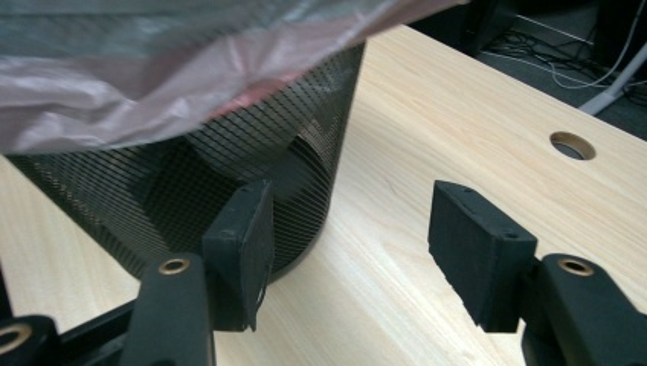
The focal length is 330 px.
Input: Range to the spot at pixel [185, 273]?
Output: around 0.063 metres
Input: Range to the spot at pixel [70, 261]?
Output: around 0.254 metres
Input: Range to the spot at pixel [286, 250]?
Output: around 0.228 metres
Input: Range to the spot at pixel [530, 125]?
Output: around 0.407 metres
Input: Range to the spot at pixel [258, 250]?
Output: around 0.082 metres
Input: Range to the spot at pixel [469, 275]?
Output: around 0.080 metres
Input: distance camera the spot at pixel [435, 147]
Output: around 0.367 metres
